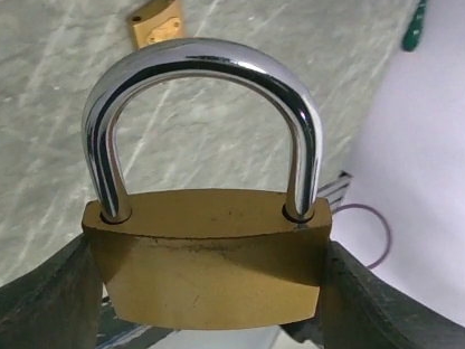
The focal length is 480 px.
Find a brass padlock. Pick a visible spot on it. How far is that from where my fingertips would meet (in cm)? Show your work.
Where the fingertips would meet: pixel (217, 247), depth ≈ 14.9 cm
Brass padlock: pixel (209, 254), depth ≈ 12.2 cm
Forward = object depth - fingertip depth = 12.2 - 14.9 = -2.7 cm
Right of the fingertips ≈ -0.1 cm
Down from the fingertips ≈ -0.1 cm
Distance = √(forward² + right² + down²) = √((-2.7)² + (-0.1)² + (-0.1)²) = 2.7 cm
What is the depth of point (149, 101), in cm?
33.6
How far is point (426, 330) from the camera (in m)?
0.081
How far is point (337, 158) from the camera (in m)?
0.738
